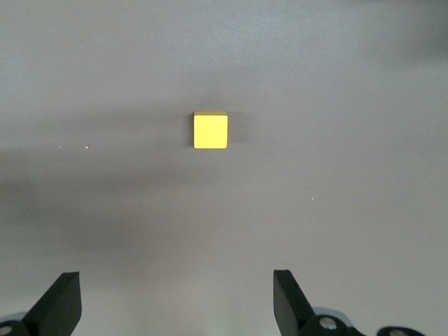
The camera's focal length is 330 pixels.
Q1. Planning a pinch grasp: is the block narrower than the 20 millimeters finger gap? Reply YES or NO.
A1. NO

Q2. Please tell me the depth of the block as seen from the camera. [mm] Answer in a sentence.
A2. It's 488 millimeters away.

